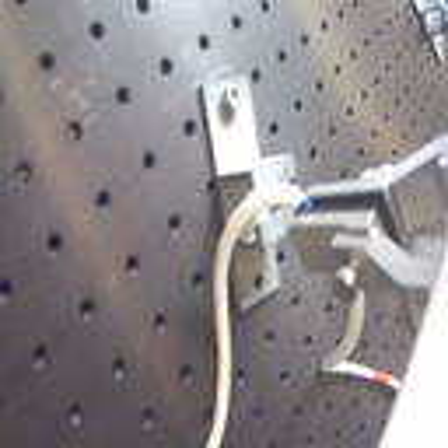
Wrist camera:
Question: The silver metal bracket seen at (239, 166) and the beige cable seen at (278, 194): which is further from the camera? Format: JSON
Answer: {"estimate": "silver metal bracket"}

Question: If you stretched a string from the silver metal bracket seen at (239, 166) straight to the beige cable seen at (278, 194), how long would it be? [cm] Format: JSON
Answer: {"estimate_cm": 5.0}

